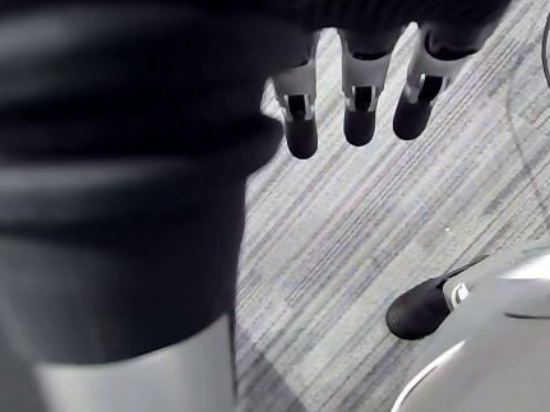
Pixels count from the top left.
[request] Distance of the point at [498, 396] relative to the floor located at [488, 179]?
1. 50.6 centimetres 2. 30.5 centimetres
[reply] 1
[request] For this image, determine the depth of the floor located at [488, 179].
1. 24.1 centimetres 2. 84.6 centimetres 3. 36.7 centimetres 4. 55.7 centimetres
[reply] 4
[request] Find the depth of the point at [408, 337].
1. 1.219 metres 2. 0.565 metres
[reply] 2
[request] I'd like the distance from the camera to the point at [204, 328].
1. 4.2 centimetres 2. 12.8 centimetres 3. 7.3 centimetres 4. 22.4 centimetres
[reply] 3
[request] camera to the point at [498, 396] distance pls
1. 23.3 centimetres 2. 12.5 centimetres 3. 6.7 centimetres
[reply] 2
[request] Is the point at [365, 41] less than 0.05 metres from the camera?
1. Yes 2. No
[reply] 2
